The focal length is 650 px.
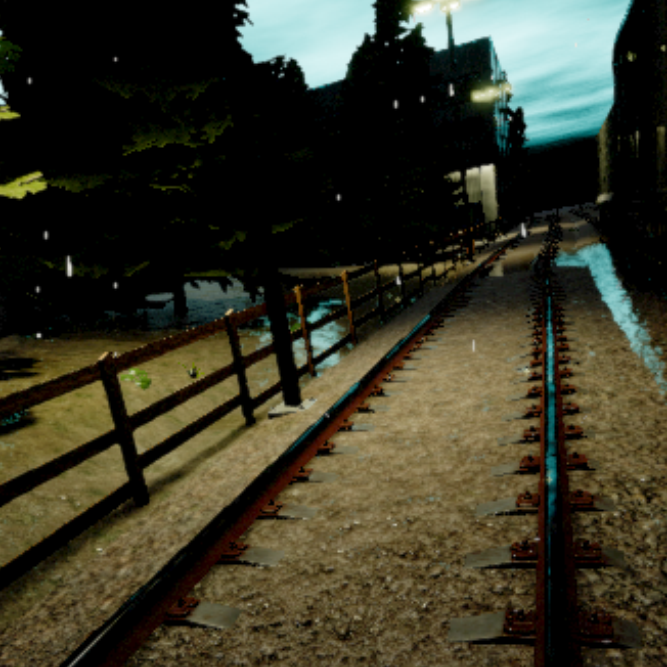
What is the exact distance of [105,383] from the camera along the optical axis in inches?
218

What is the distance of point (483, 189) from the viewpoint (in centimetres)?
5402

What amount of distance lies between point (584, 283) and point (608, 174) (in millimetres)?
10518

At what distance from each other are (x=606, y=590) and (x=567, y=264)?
1855 cm

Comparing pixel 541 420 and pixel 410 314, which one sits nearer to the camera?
pixel 541 420

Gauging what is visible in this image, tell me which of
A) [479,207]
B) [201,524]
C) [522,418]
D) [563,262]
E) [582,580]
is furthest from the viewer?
[479,207]

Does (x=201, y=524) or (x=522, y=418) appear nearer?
(x=201, y=524)

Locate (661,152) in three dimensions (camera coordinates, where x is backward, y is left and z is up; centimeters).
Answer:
(-1143, -504, 265)

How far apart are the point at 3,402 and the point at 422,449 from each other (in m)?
3.41

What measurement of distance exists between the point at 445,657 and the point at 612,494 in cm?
197

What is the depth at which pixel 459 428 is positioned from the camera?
6.14 metres

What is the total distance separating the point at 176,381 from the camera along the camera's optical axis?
32.4 ft

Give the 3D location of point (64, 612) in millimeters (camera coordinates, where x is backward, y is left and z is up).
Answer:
(-3726, 1687, -1740)

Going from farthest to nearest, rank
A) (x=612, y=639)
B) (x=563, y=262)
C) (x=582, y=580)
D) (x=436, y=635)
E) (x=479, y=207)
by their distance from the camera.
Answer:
(x=479, y=207)
(x=563, y=262)
(x=582, y=580)
(x=436, y=635)
(x=612, y=639)

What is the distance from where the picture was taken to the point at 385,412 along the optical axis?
23.4 ft

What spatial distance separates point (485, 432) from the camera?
5.88 meters

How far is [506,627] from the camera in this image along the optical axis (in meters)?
2.80

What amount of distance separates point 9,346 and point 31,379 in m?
3.94

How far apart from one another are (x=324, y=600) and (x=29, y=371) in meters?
8.11

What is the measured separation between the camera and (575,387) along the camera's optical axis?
6.74m

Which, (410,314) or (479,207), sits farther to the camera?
(479,207)

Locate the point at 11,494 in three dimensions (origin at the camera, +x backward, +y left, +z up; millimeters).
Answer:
(-4362, 2302, -1139)

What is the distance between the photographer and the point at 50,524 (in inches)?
203
